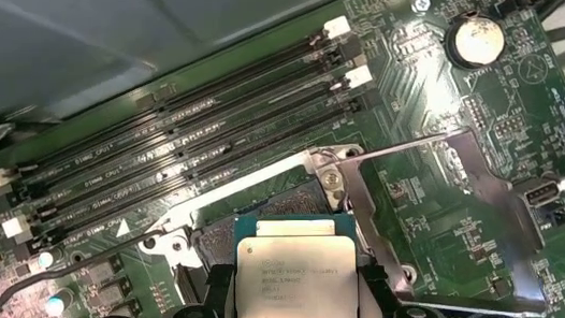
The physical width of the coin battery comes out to 0.9 inches.
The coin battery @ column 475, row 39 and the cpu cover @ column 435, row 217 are 3.0 inches apart.
